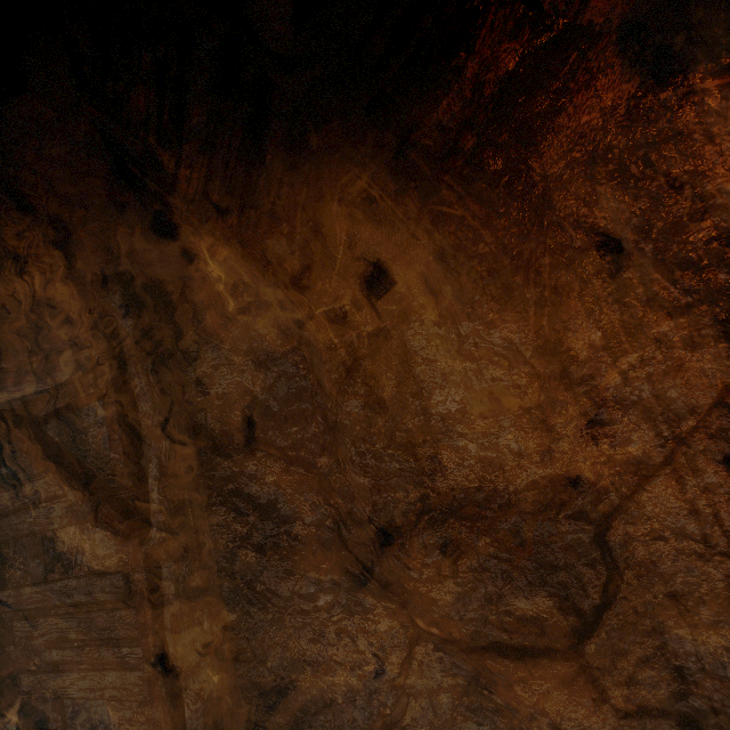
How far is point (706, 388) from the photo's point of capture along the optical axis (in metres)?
2.09

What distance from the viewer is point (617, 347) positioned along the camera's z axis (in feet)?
7.29

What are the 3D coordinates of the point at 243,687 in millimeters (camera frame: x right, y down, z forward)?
(-1047, 2778, 3146)

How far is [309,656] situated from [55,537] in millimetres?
3239

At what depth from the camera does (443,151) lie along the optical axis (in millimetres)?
1718

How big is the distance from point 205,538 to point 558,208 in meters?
3.22

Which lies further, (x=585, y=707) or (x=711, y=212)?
(x=585, y=707)

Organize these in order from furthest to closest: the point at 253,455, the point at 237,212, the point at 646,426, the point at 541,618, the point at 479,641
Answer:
the point at 253,455 > the point at 479,641 > the point at 541,618 > the point at 646,426 > the point at 237,212

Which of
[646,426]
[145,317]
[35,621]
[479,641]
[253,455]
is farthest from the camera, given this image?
[35,621]

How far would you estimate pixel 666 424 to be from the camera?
2168 millimetres

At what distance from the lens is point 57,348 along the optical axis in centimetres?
362

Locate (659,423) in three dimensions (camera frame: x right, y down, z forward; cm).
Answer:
(176, 35, 218)

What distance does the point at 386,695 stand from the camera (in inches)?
115

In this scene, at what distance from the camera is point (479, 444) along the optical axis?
2.33 m

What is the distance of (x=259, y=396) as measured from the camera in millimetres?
3105

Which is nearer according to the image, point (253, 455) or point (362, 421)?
point (362, 421)

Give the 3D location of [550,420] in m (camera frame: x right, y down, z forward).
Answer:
(1.13, 0.34, 2.23)

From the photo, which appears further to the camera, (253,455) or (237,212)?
(253,455)

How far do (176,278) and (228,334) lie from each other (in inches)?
23.7

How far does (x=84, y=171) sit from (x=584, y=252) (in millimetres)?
2759

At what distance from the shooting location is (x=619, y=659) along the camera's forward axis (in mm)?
2324

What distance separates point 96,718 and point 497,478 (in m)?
5.48

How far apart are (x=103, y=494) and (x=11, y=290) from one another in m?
1.57
